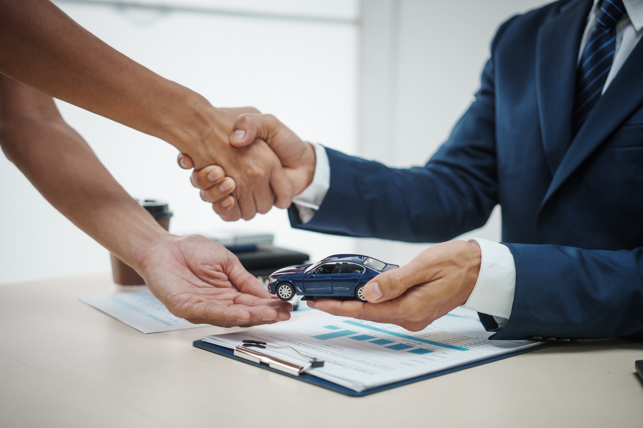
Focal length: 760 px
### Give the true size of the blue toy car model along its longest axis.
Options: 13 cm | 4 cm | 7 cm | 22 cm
13 cm

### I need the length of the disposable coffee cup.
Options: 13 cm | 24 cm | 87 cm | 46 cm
13 cm

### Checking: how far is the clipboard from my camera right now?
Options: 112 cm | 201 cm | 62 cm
62 cm

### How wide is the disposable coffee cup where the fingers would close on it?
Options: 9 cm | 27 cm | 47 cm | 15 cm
9 cm

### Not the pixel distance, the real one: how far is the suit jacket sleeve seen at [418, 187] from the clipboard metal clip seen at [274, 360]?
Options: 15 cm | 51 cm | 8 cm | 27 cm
51 cm

